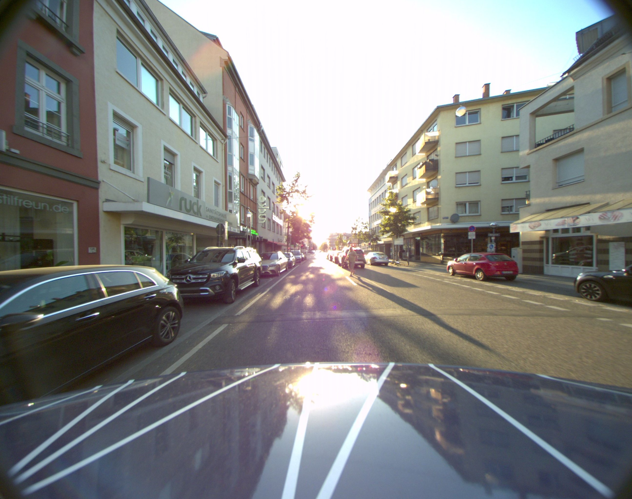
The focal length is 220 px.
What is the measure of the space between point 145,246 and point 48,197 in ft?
11.5

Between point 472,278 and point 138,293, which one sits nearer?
point 138,293

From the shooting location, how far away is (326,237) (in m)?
78.2

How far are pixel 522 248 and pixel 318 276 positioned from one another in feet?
41.7

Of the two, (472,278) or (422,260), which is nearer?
(472,278)

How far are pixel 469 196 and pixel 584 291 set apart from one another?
18.4m

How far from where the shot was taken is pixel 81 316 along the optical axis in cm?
260

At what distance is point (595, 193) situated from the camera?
34.0 feet

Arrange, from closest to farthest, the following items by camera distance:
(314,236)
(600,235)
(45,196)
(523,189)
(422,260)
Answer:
(45,196), (600,235), (523,189), (422,260), (314,236)

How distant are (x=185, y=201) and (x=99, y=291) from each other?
25.3 feet

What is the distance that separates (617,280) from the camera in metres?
6.25

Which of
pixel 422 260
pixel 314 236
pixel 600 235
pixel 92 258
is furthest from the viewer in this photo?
pixel 314 236

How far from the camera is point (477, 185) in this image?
22.3 meters

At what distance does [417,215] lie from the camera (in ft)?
95.0

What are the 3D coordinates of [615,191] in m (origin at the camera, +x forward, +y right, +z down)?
(9.69, 13.01, -2.66)

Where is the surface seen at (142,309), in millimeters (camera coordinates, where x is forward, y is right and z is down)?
(3358, -2651, 867)

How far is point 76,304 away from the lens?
262 centimetres

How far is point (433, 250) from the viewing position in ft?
90.9

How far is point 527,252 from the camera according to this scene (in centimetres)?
1381

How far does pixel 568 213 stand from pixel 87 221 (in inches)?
806

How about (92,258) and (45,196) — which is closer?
(45,196)

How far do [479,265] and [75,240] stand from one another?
1604 centimetres

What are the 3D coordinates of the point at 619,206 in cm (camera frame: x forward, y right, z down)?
(955, 1301, -194)
